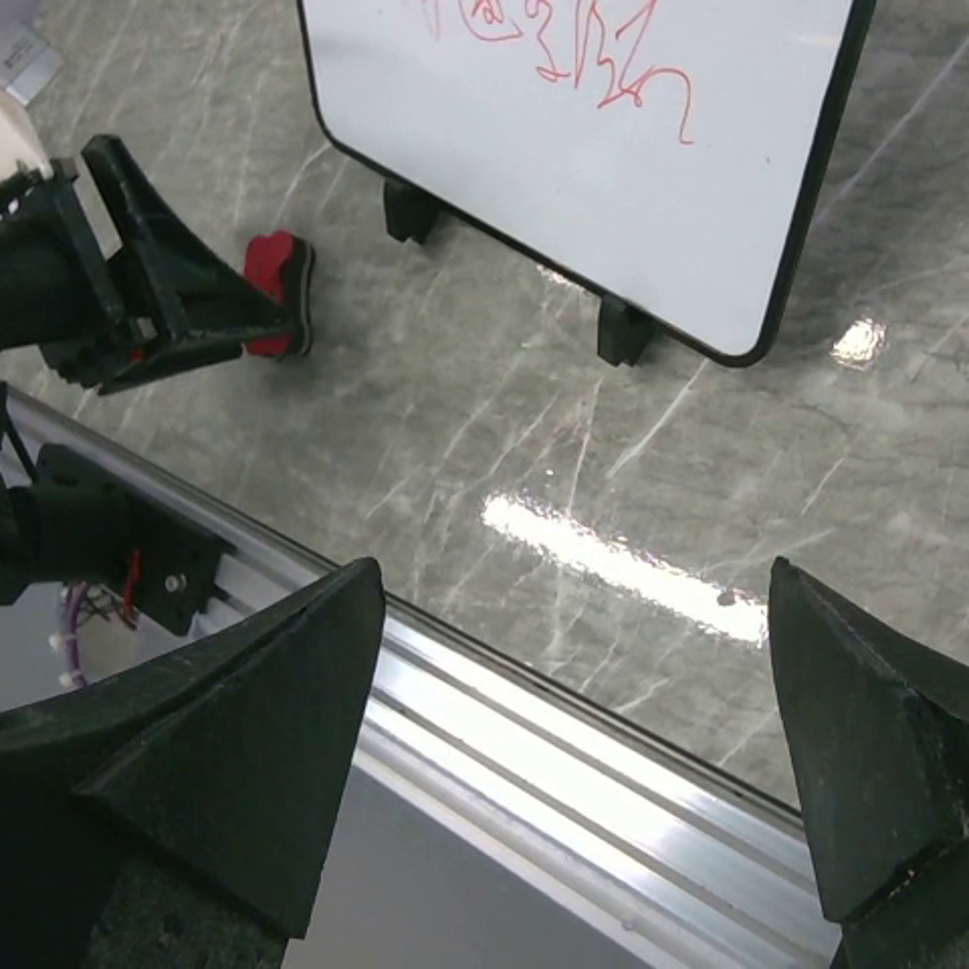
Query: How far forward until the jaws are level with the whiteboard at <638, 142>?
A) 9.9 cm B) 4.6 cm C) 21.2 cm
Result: C
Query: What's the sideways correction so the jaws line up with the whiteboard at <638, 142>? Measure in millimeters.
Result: 18 mm to the right
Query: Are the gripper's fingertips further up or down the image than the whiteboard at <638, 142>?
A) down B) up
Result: A
